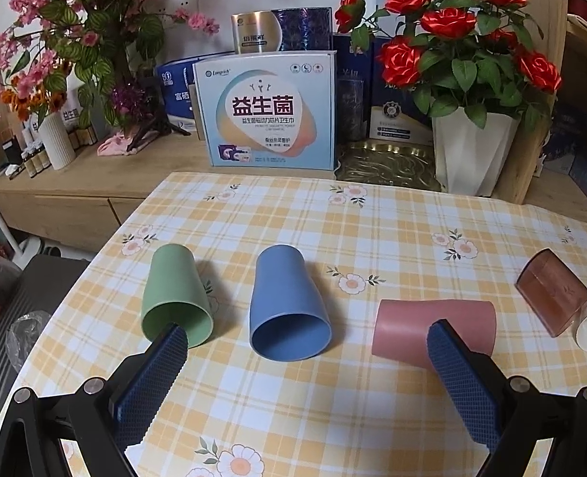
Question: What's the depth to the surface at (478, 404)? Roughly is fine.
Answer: 65mm

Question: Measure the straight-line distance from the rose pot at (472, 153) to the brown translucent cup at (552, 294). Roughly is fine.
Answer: 272mm

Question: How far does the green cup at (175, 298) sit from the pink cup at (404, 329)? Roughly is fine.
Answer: 197mm

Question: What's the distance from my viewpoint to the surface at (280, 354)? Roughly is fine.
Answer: 265mm

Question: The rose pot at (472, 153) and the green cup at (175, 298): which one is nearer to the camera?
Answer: The green cup

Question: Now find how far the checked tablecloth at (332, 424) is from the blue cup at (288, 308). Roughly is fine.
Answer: 110mm

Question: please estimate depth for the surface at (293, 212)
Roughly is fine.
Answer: 439mm

